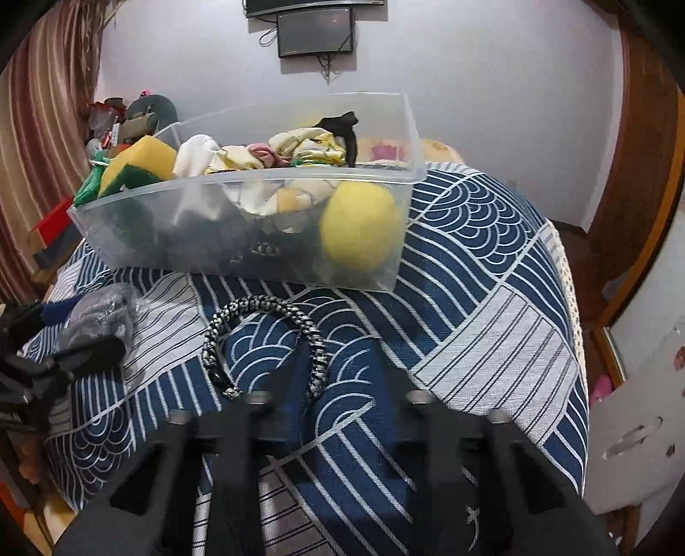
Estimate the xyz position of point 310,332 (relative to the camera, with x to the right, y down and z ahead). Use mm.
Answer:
(-12, 23, 125)

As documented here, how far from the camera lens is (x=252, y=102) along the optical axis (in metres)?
1.221

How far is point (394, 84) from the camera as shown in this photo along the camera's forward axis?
109.2cm

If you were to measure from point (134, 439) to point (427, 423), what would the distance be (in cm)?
14.8

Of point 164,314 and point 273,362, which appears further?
point 164,314

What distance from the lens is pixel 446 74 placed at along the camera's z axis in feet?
3.234

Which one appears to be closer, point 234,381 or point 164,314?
point 234,381

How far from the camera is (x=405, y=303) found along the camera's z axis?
0.438 feet

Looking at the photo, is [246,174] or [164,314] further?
[164,314]

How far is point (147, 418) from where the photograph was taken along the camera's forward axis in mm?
104

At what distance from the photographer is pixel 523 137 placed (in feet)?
3.672

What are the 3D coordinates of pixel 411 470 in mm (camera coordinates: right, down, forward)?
(32, 78, 88)

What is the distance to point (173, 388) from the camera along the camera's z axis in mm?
115

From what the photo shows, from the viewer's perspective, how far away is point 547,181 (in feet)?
4.155

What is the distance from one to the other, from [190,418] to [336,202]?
89mm

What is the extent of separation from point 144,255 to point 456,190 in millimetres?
237

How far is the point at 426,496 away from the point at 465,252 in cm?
13.3

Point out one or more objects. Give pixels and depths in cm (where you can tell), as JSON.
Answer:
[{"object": "monitor", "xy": [314, 28]}, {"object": "yellow ball", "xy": [359, 230], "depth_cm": 10.7}, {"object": "clear plastic bin", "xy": [204, 239]}, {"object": "tablecloth", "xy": [471, 299], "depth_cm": 12.8}]
